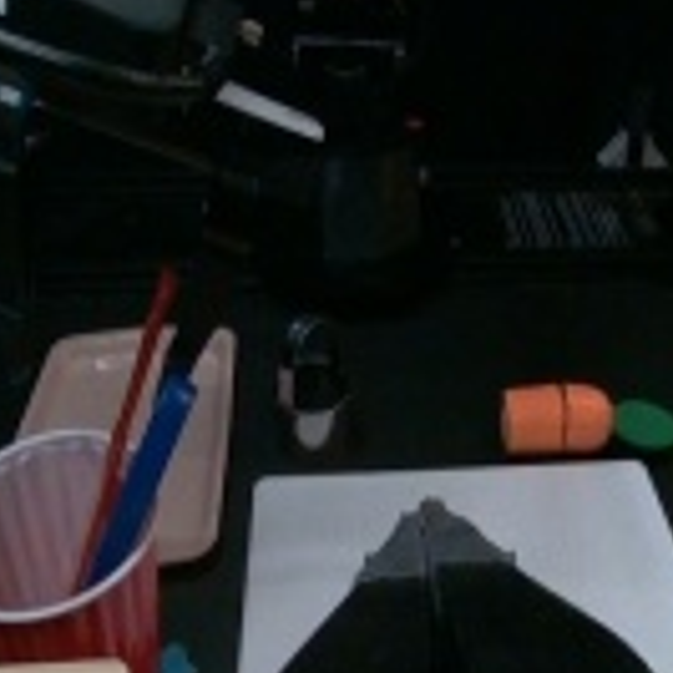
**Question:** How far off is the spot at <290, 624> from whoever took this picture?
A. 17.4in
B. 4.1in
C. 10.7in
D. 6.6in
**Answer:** A. 17.4in

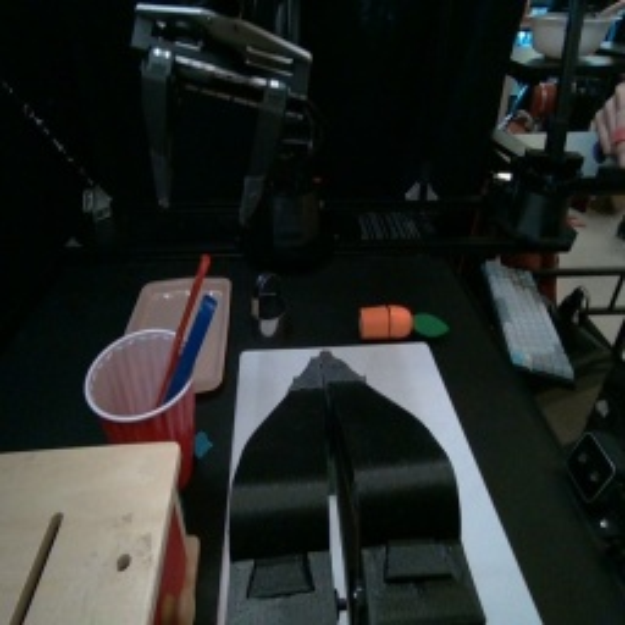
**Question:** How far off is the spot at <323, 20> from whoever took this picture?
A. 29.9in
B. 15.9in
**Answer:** A. 29.9in

